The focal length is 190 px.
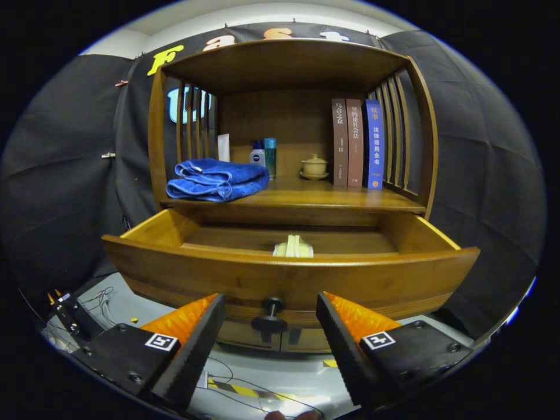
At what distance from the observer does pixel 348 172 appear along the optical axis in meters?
0.460

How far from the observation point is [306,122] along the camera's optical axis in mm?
567

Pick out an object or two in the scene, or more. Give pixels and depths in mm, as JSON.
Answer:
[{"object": "countertop", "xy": [321, 197], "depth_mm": 352}, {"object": "folded blue towel", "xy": [216, 179], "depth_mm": 353}]

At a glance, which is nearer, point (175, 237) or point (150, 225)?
point (150, 225)

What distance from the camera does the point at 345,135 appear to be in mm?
422

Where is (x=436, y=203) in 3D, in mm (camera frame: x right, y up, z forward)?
(762, 48, 694)

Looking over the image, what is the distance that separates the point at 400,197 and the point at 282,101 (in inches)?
19.82

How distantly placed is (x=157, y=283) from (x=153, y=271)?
0.025 m

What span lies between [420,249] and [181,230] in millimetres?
494

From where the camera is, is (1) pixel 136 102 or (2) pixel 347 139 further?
(1) pixel 136 102

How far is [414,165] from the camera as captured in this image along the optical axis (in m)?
0.786

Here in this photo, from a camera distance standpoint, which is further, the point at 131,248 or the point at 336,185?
the point at 336,185

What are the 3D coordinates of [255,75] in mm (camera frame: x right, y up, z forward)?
(-64, 437, 405)

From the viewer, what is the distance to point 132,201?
3.372 feet

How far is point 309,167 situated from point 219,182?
0.943 feet

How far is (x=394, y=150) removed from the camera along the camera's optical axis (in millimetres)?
399

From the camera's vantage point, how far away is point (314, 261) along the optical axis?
158 millimetres

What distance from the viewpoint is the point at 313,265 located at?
154 mm
